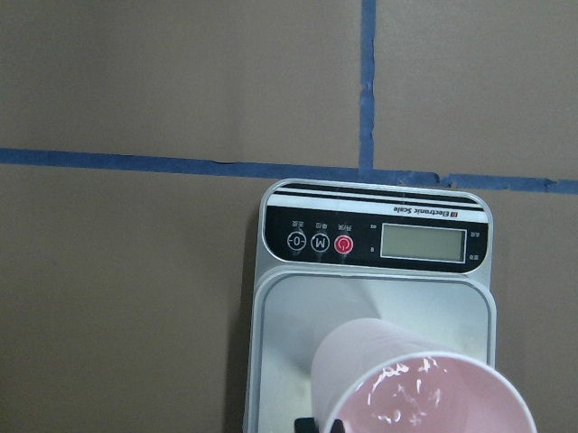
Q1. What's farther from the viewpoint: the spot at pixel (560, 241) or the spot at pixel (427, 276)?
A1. The spot at pixel (560, 241).

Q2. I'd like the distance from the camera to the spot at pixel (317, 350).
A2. 24.2 cm.

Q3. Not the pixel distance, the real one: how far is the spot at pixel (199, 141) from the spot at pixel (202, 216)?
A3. 5.0 cm.

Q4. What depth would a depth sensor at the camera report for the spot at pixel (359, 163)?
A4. 28.2 cm.

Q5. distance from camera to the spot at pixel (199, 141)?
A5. 27.5 cm.

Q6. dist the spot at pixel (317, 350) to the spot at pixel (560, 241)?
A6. 18.8 cm.

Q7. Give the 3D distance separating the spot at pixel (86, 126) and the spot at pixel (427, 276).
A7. 23.3 cm.

